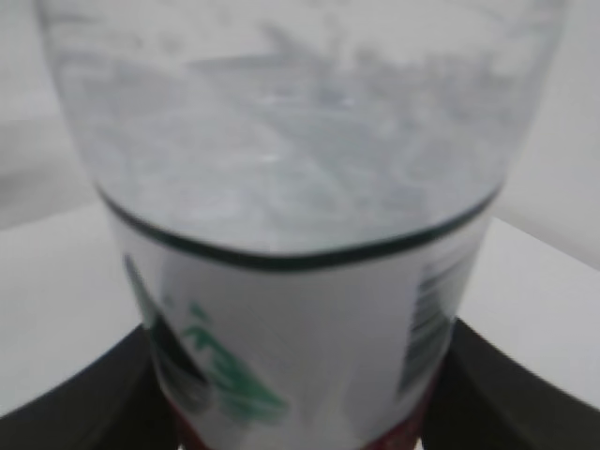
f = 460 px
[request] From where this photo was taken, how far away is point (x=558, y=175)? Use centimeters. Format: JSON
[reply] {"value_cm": 35}
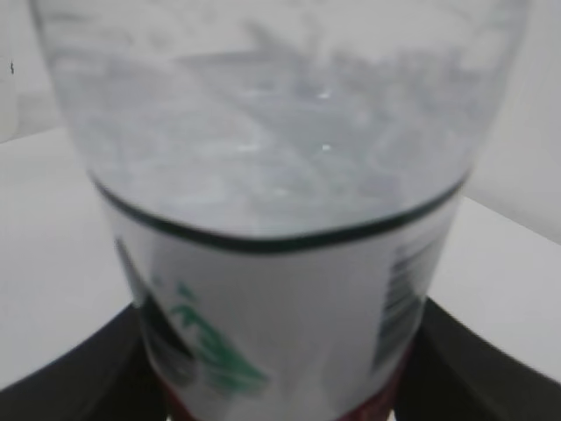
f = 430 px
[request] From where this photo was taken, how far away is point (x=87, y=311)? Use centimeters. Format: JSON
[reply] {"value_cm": 25}
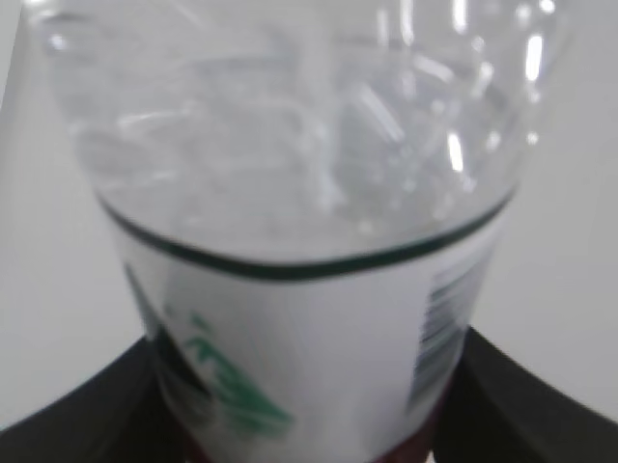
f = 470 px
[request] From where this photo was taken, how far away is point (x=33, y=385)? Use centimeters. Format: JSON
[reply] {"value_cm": 40}
